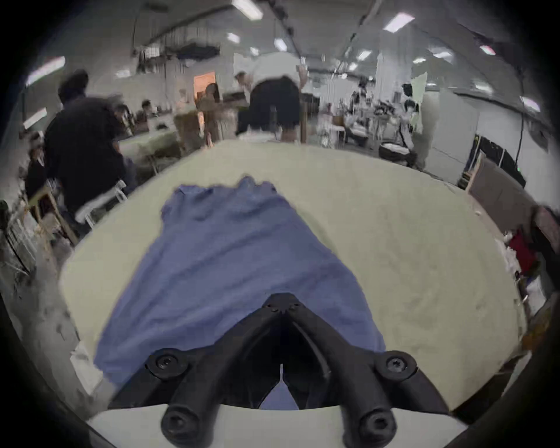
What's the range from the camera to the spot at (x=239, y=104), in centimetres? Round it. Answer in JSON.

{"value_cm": 140}

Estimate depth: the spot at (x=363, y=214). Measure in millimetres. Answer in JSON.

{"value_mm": 410}

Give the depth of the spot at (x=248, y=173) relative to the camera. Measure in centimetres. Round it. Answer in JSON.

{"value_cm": 58}

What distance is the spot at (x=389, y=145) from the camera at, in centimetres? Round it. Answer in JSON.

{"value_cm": 229}

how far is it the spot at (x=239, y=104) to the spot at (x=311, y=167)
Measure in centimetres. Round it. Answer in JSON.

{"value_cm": 139}

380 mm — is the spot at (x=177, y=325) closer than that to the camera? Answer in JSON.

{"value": true}

